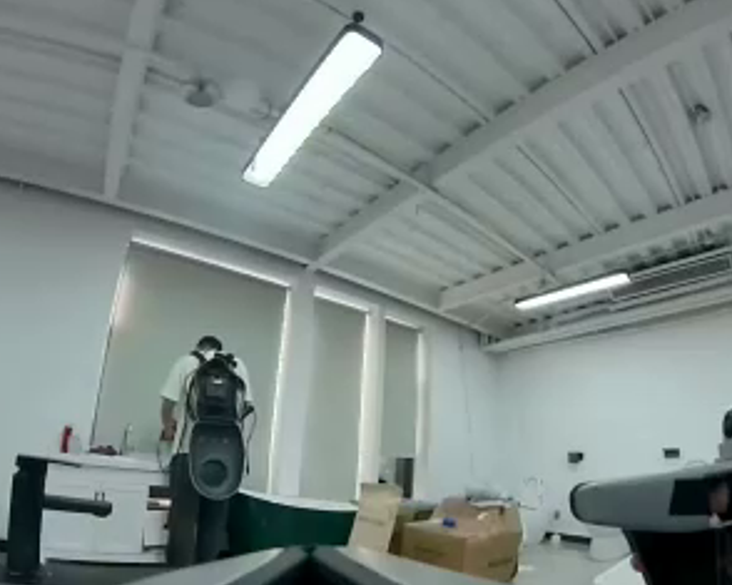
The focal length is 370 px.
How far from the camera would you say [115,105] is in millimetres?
1878

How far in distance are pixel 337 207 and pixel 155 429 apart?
243.6cm

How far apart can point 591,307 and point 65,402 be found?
582.8cm

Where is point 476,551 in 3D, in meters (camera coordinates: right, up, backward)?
(0.854, -1.812, -2.272)

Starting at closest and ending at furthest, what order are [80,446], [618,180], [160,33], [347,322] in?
1. [160,33]
2. [80,446]
3. [618,180]
4. [347,322]

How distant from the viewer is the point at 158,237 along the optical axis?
306.2 centimetres

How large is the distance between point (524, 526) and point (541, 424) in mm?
1421

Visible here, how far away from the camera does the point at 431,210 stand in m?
3.332

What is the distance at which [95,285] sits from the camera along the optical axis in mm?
2581

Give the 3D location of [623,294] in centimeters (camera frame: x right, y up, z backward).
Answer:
(305.4, 6.7, -414.8)

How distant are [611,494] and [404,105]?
98.08 inches

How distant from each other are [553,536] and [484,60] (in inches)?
200.55

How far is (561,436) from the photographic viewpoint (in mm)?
4574

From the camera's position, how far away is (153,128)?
2344 millimetres

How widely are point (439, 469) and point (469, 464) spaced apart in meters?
0.638

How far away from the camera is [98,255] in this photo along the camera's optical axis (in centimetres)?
265.7

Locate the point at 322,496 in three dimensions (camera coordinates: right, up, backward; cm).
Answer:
(-40.5, -203.4, -336.8)

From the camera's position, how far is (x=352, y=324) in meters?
4.299

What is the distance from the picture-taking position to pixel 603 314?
15.005 feet

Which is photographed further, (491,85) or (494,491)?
(494,491)

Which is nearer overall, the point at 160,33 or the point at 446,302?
the point at 160,33

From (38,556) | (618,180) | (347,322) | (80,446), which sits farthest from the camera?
(347,322)

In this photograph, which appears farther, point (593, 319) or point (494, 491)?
point (593, 319)
